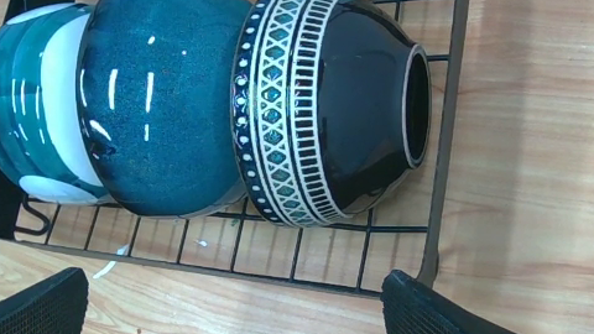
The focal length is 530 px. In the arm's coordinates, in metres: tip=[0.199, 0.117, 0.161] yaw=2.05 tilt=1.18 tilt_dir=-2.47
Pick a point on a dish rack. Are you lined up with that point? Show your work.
Dish rack: at (337, 257)
Where the gripper would land if lowered vertically: (362, 318)
Error right in the picture ≈ -0.012 m
Error up in the picture ≈ 0.033 m
Picture right, in the arm's axes = (cos(yaw), sin(yaw)) = (cos(2.05), sin(2.05)) = (-0.461, 0.887)
Picture up, in the arm's axes = (-sin(yaw), cos(yaw)) = (-0.887, -0.461)
Move = error right · picture right + error up · picture up = -0.012 · (-0.461, 0.887) + 0.033 · (-0.887, -0.461) = (-0.024, -0.026) m
New position = tip + move = (0.199, 0.117) + (-0.024, -0.026) = (0.175, 0.091) m
Length of the move = √((-0.024)² + (-0.026)²) = 0.035 m
Lined up (within 0.02 m)? 0.035 ≥ 0.02, so no
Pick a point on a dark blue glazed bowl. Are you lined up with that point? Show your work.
Dark blue glazed bowl: at (159, 46)
Where the gripper would land if lowered vertically: (362, 318)
Error right in the picture ≈ -0.044 m
Error up in the picture ≈ 0.098 m
Picture right, in the arm's axes = (cos(yaw), sin(yaw)) = (cos(2.05), sin(2.05)) = (-0.461, 0.887)
Picture up, in the arm's axes = (-sin(yaw), cos(yaw)) = (-0.887, -0.461)
Move = error right · picture right + error up · picture up = -0.044 · (-0.461, 0.887) + 0.098 · (-0.887, -0.461) = (-0.067, -0.084) m
New position = tip + move = (0.199, 0.117) + (-0.067, -0.084) = (0.132, 0.033) m
Length of the move = √((-0.067)² + (-0.084)²) = 0.107 m
Lined up (within 0.02 m)? 0.107 ≥ 0.02, so no
